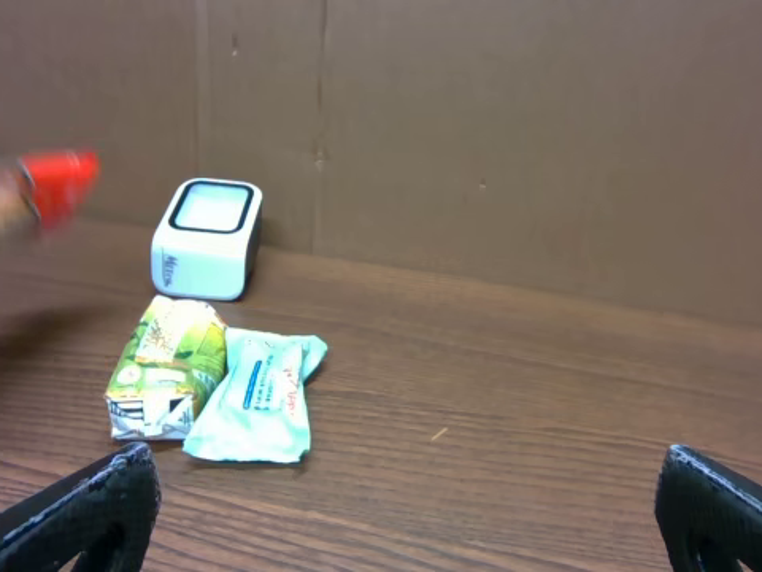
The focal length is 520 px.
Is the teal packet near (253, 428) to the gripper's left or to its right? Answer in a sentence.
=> With respect to the fingers, the teal packet near (253, 428) is located on the left.
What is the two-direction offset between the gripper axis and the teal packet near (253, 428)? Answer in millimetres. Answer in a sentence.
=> In gripper coordinates, pointing the fingers straight at the teal packet near (253, 428) calls for a shift of 98 mm to the left and 149 mm down.
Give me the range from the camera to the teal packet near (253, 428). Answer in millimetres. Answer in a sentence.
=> The z-distance from the camera to the teal packet near (253, 428) is 328 mm.
